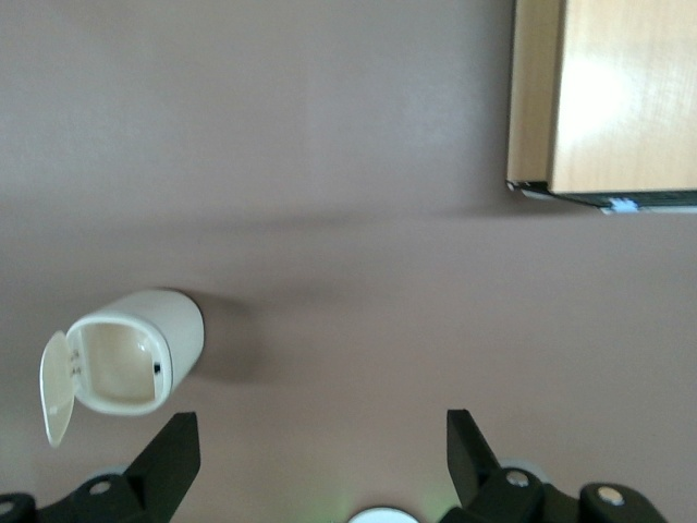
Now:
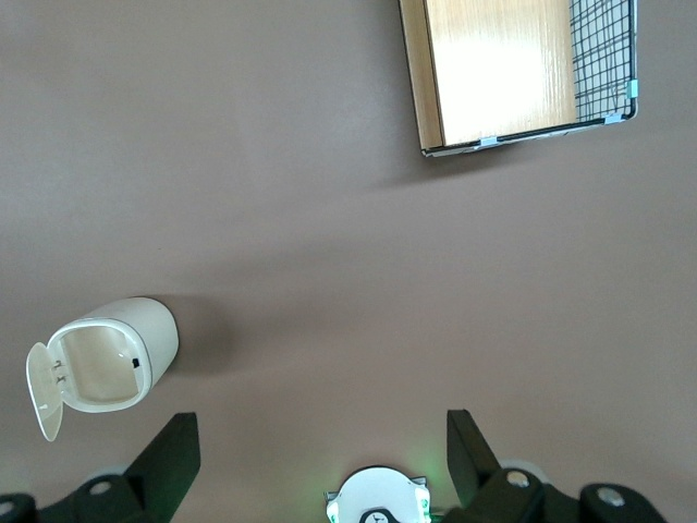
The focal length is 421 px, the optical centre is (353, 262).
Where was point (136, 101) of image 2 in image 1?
[200, 77]
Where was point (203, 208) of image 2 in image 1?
[252, 205]
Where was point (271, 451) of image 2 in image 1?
[280, 470]
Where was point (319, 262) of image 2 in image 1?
[368, 284]
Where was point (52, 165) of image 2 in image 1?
[100, 132]
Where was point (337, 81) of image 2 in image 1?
[425, 88]
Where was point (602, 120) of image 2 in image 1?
out of view
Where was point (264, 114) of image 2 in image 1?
[337, 113]
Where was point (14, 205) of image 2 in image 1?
[55, 169]
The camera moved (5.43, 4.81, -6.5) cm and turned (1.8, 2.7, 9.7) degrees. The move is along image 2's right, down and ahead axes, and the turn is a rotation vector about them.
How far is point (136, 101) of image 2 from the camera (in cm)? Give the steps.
Match in image 1: (200, 77)
Lens distortion: small
Without the rotation = (200, 77) rotated by (-1.8, -2.7, -9.7) degrees = (151, 119)
Shift in y = 119 − 101 = 18 px
Pixels from centre = 119 − 262 = -143 px
Depth = (focal length × move down − pixels from centre × move ahead) / shift = (421 × 4.81 − (-143) × (-6.5)) / 18 = (2025.01 − 929.5) / 18 = 1095.51 / 18 = 60.9 cm
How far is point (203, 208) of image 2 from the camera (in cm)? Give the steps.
Match in image 1: (252, 205)
Lens distortion: small
Without the rotation = (252, 205) rotated by (-1.8, -2.7, -9.7) degrees = (224, 237)
Shift in y = 237 − 208 = 29 px
Pixels from centre = 237 − 262 = -25 px
Depth = (focal length × move down − pixels from centre × move ahead) / shift = (421 × 4.81 − (-25) × (-6.5)) / 29 = (2025.01 − 162.5) / 29 = 1862.51 / 29 = 64.2 cm
